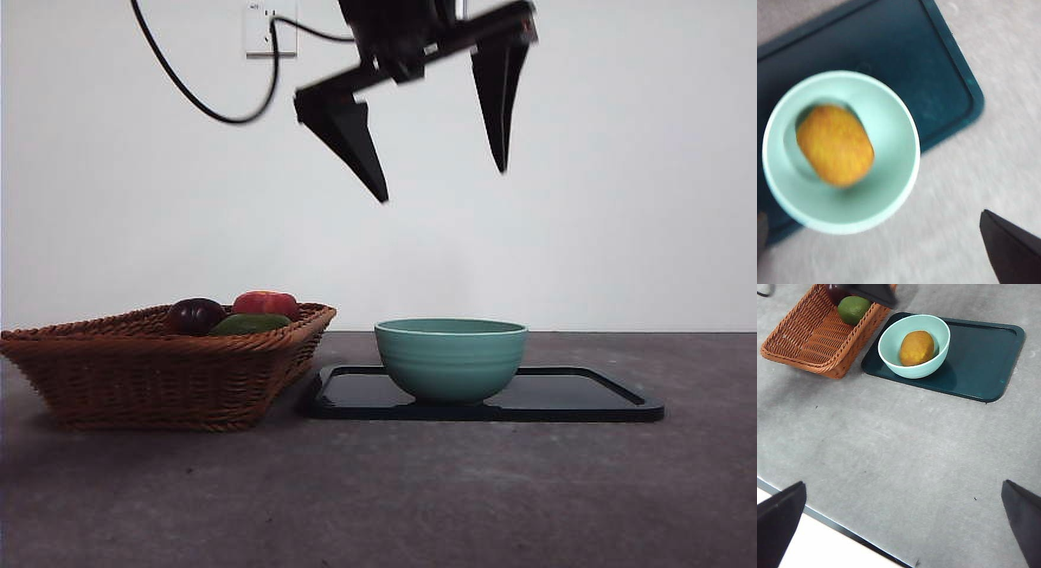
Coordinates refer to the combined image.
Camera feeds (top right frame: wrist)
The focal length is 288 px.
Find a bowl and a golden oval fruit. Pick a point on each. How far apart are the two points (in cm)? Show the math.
Bowl: pixel (902, 181), depth ≈ 24.2 cm
Golden oval fruit: pixel (835, 145), depth ≈ 23.7 cm
Offset in the image plane ≈ 6.3 cm
Depth offset = 24.2 − 23.7 = 0.5 cm
Straight-line distance = √(offset in the image plane² + depth offset²) = √(6.3² + 0.5²) = 6.3 cm
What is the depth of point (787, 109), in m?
0.24
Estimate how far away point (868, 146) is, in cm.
25.0
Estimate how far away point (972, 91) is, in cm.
29.8
